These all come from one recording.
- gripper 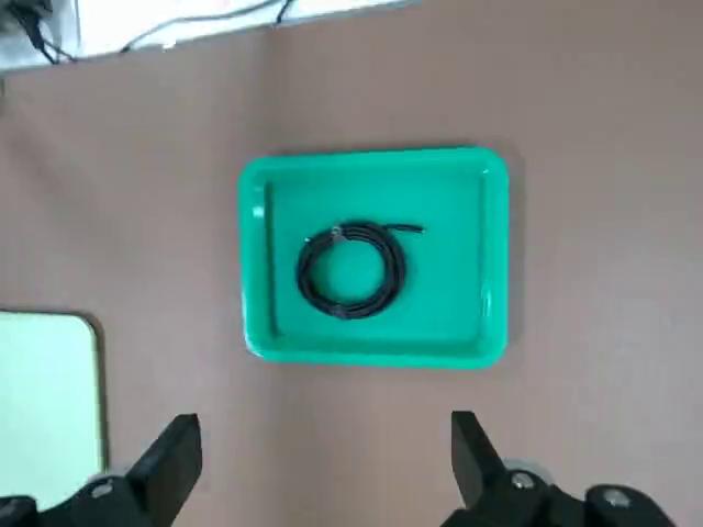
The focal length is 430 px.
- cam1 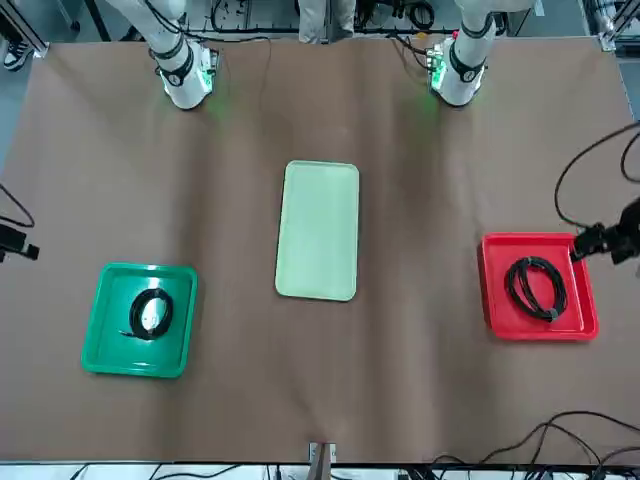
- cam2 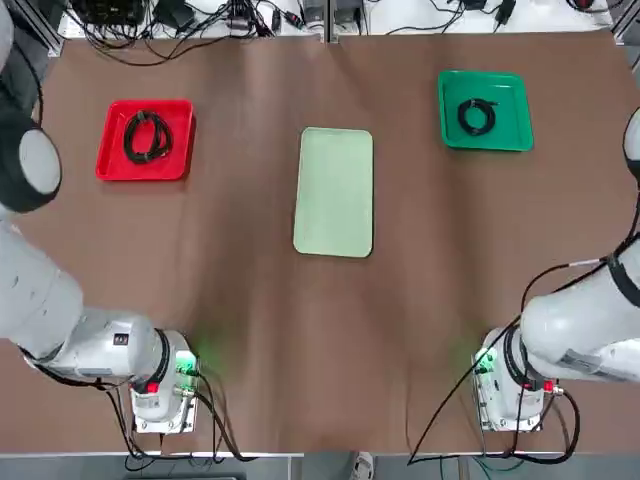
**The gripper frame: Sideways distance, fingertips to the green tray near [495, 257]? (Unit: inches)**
right: 7.0 in

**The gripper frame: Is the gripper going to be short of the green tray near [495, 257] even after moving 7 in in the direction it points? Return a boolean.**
true

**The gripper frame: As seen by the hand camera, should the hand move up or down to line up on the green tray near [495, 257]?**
up

